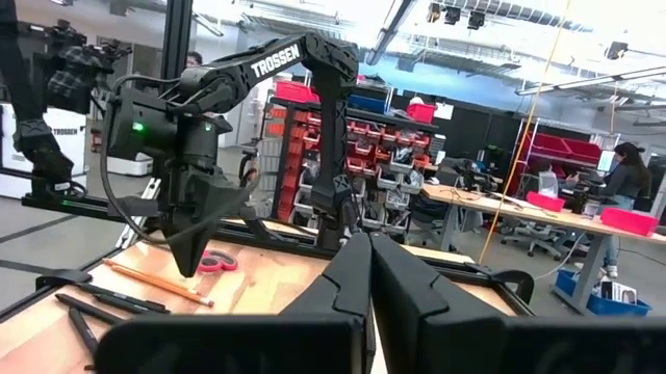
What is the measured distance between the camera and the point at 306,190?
236.5cm

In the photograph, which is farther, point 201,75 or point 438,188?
point 438,188

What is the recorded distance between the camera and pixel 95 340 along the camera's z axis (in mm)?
362

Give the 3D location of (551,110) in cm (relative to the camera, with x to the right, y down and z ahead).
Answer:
(314.0, -112.9, 484.9)

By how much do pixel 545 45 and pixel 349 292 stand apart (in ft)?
16.766

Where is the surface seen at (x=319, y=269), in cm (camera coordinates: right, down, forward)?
(-2.7, 15.6, 65.1)

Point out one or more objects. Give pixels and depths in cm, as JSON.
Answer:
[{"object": "red-handled scissors", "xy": [215, 261], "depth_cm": 58.3}, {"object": "pencil", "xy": [159, 283], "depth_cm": 49.3}]

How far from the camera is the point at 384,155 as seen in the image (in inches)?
87.18

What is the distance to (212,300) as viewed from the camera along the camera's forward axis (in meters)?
0.486

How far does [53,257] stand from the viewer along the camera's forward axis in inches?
78.80

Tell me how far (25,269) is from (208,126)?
2134 mm

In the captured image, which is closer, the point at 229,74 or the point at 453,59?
the point at 229,74

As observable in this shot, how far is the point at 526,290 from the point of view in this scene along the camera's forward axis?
0.709 m

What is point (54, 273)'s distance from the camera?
0.462 m

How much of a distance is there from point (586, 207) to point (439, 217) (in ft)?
3.593

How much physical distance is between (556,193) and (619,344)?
313.4cm

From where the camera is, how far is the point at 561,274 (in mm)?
2863

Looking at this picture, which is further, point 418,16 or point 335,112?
point 418,16
